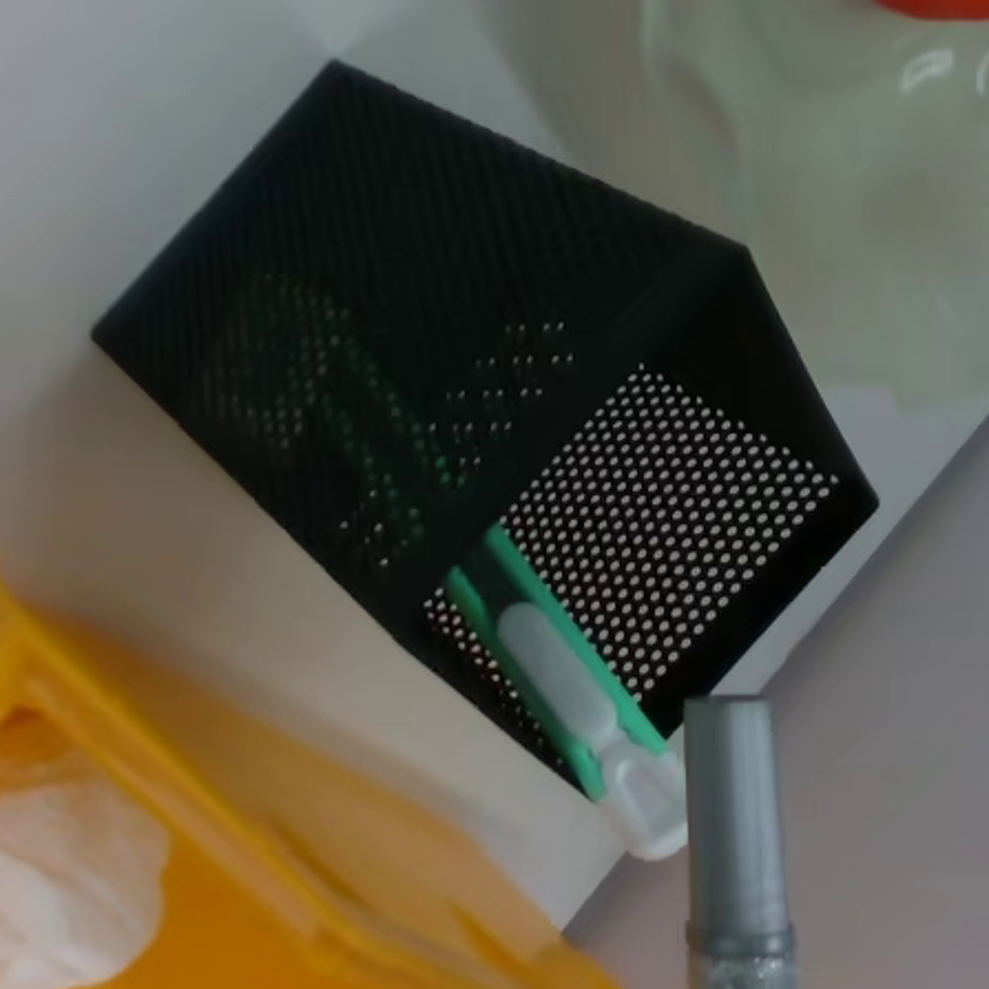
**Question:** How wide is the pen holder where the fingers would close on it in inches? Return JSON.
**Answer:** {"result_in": 3}

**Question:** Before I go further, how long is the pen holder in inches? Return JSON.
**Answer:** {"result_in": 5}

